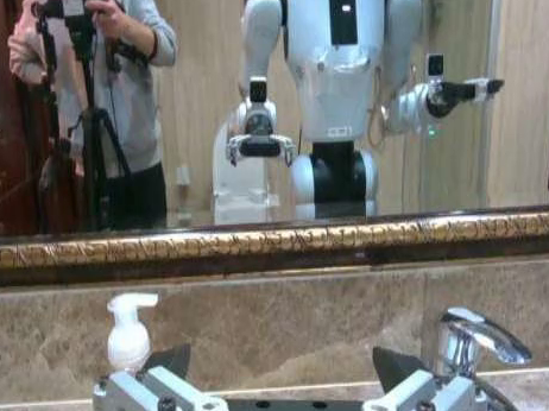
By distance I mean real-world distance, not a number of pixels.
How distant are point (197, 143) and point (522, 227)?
2.255 metres

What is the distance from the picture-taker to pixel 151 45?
49.04 inches

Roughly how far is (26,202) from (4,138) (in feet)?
0.670

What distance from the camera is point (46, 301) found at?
44.0 centimetres

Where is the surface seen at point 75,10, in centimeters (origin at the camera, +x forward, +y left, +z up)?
(120.2, 62.7, 46.0)

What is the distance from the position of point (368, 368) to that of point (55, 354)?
0.383 meters

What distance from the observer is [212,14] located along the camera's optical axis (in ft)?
8.024

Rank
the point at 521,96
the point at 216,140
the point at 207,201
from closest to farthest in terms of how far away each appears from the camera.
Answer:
1. the point at 521,96
2. the point at 216,140
3. the point at 207,201

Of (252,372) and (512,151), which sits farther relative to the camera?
(512,151)

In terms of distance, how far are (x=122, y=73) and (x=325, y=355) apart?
1.109m

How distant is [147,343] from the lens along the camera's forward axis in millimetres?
361

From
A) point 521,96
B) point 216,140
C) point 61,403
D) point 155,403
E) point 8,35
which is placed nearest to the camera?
point 155,403

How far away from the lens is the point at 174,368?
0.156 m

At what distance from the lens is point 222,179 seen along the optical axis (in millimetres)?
2245

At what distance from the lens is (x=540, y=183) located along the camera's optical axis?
160.0 centimetres

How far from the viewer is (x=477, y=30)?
199.9cm

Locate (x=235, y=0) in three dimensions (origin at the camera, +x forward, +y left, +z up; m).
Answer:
(2.396, 0.242, 0.946)

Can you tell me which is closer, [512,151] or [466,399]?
[466,399]

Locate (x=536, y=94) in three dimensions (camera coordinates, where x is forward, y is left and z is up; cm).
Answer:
(162.7, -107.9, 34.2)

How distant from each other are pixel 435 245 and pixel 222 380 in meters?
0.279

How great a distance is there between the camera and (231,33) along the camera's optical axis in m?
2.461

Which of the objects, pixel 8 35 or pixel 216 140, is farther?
pixel 216 140

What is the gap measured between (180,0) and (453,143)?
5.758 feet
